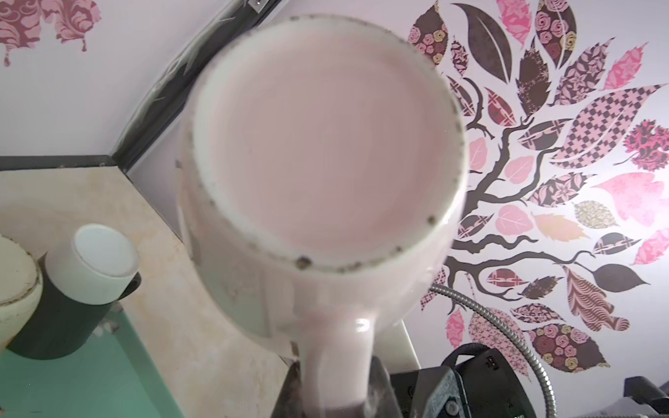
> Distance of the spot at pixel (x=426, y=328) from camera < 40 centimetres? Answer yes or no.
No
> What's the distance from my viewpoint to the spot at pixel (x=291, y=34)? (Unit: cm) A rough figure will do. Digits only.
7
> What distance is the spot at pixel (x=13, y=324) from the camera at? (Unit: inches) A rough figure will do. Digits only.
10
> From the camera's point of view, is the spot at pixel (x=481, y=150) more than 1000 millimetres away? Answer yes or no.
No
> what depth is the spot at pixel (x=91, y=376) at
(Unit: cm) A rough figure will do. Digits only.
35
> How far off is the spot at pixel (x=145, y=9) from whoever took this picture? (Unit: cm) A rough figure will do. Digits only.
47
